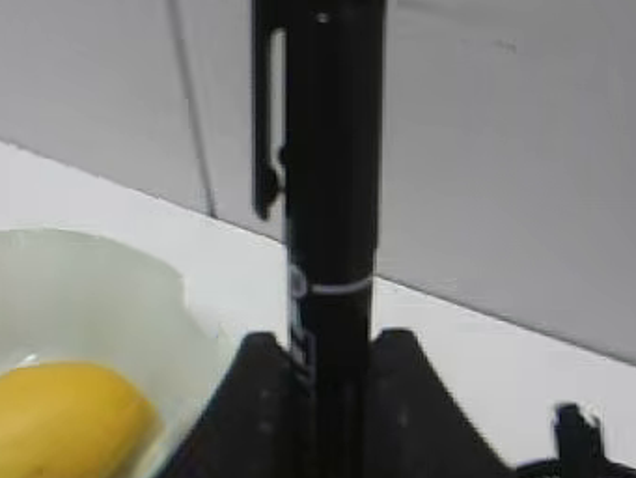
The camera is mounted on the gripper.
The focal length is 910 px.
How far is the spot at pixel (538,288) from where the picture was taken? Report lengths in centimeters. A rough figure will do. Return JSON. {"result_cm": 41}
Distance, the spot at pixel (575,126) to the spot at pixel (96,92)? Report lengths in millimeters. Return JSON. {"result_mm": 268}
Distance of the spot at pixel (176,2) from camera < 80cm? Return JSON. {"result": true}
